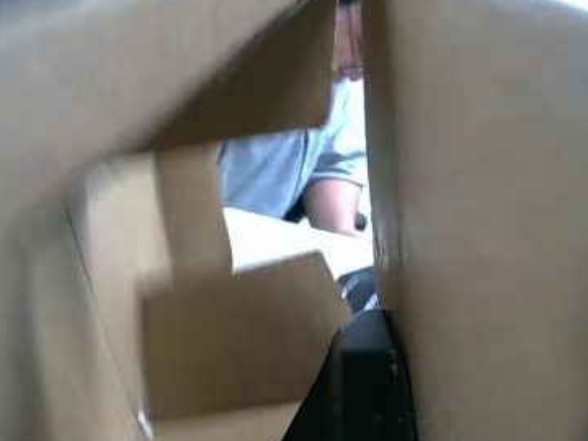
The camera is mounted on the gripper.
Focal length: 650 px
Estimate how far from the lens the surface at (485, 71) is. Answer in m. 0.051
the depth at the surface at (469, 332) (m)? 0.055
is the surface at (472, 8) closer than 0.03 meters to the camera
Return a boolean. False
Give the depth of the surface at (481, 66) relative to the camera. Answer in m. 0.052
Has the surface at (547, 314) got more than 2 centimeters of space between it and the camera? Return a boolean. True
